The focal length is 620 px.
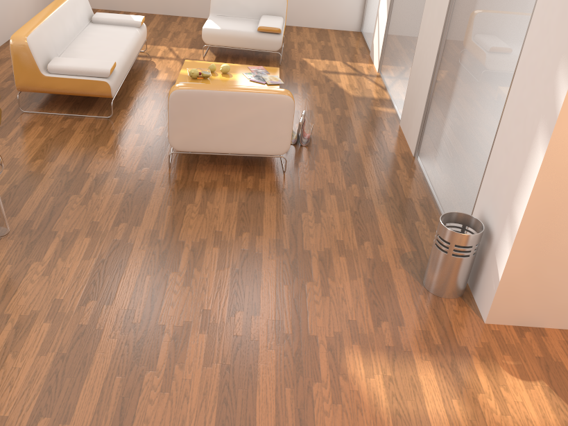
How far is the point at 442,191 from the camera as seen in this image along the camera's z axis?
177 inches

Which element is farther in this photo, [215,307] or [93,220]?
[93,220]

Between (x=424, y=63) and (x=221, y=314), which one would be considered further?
(x=424, y=63)

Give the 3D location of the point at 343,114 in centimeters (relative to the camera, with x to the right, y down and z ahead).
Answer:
(58, -95, 600)

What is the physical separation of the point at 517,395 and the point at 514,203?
3.16ft

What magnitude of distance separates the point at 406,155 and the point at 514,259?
7.28 feet

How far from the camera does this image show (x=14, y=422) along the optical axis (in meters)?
2.58

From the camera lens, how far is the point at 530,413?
2917mm

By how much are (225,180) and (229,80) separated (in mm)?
1814

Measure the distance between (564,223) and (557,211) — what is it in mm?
84

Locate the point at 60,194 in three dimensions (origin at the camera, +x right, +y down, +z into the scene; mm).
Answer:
(-1545, -127, 4220)

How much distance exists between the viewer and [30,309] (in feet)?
10.5

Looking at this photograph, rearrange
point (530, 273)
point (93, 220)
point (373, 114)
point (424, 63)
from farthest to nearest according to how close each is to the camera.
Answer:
point (373, 114), point (424, 63), point (93, 220), point (530, 273)

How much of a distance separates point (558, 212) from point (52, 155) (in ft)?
11.7

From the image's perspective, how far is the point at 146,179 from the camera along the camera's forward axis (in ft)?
14.8

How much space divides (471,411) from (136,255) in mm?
2058

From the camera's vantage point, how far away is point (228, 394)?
2833 millimetres

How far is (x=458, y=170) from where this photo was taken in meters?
4.18

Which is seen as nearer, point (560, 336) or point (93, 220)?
point (560, 336)

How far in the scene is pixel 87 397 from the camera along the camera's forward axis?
2.73 m

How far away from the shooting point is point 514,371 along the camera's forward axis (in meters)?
3.16

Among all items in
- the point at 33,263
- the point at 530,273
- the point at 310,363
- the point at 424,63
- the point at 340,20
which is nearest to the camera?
the point at 310,363

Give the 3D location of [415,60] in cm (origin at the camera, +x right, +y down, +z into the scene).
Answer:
(116, -135, 553)
